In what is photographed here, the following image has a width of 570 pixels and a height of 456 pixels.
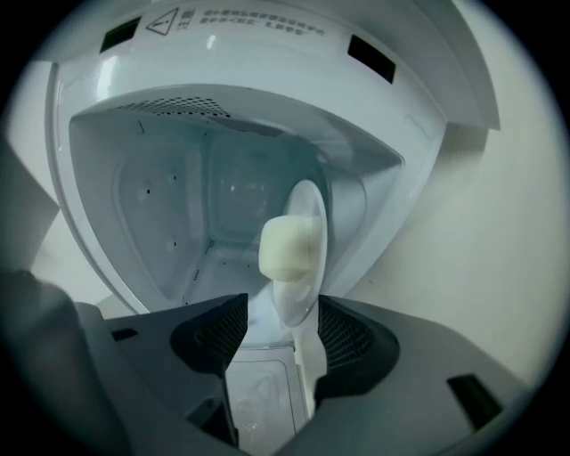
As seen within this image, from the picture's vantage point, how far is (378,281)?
10.8 cm

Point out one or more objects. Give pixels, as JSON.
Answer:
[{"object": "plate", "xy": [306, 268]}]

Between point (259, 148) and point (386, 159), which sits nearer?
point (386, 159)

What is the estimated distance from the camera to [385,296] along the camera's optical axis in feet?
0.321

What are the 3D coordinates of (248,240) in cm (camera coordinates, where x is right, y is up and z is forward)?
(-10.1, -3.5, 36.0)

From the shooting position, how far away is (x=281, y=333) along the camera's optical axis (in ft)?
0.672

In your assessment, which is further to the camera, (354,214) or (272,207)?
(272,207)

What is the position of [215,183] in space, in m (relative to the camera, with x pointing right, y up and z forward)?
(-0.153, 0.095, 0.268)

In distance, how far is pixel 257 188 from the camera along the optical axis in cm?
29.1

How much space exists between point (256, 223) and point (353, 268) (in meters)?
0.273

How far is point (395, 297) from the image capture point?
87 mm

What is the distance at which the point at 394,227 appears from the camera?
0.079m

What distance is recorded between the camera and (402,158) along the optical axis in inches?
2.07

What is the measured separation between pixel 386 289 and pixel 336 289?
4.7 cm

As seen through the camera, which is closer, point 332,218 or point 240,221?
point 332,218

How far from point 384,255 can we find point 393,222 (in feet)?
0.153

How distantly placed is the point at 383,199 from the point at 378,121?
4.4 cm

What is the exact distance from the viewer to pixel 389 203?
69 millimetres
